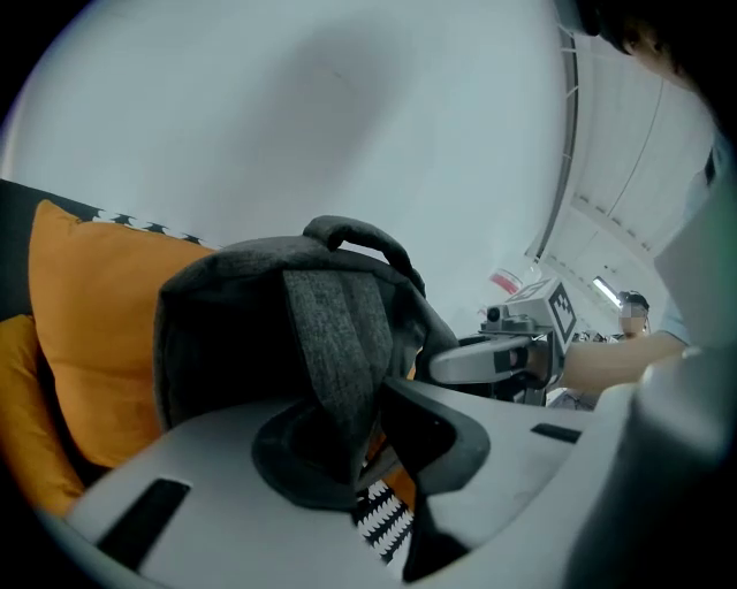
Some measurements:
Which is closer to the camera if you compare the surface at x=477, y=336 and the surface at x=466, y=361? the surface at x=466, y=361
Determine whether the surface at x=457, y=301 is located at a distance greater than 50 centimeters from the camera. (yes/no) yes
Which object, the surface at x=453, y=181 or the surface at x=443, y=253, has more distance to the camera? the surface at x=443, y=253
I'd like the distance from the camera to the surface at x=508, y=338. about 14.3 centimeters
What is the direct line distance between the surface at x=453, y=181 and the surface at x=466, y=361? about 57.5 centimeters
